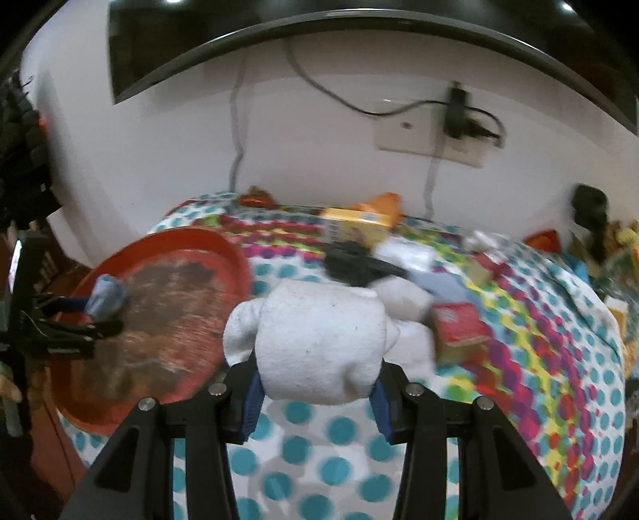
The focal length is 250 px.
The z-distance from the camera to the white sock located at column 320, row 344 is 8.6 cm.
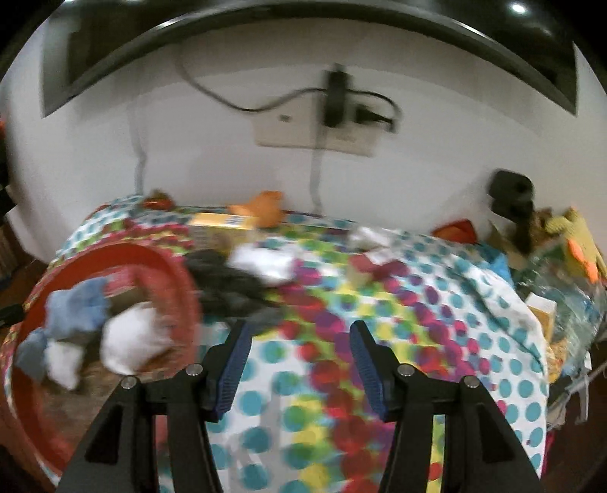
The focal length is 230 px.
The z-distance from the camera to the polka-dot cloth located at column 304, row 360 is 20.4 cm.
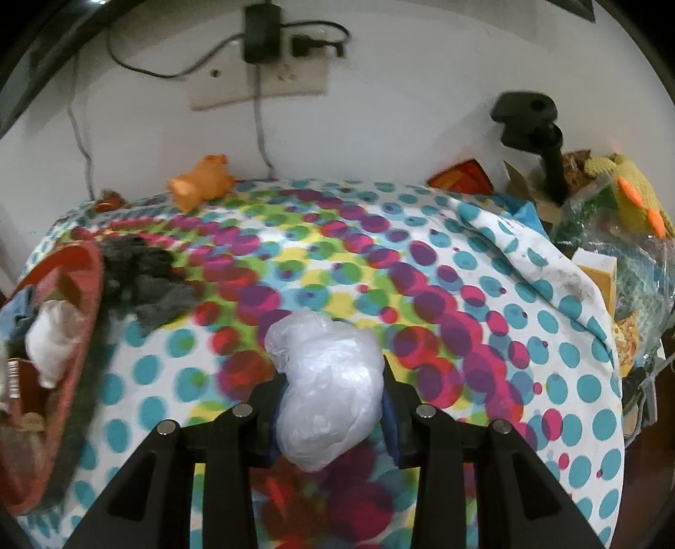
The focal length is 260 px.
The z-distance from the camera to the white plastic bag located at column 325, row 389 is 8.1 cm.
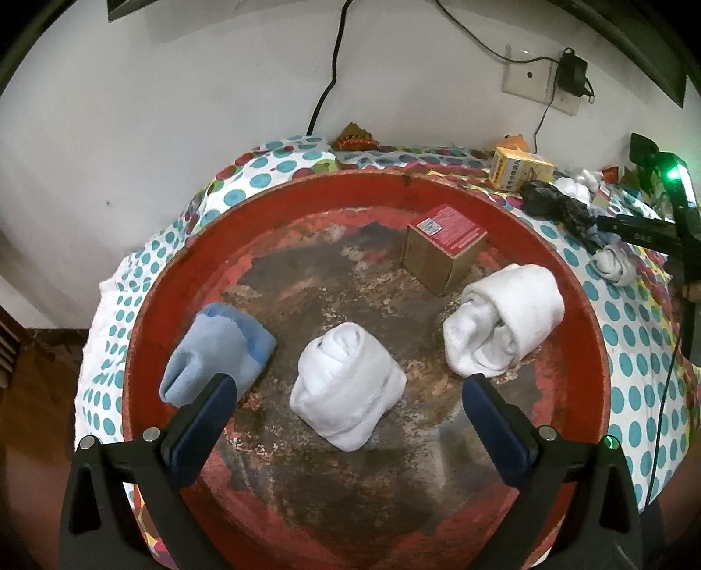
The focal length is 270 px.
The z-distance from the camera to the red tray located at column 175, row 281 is 17.9 cm.
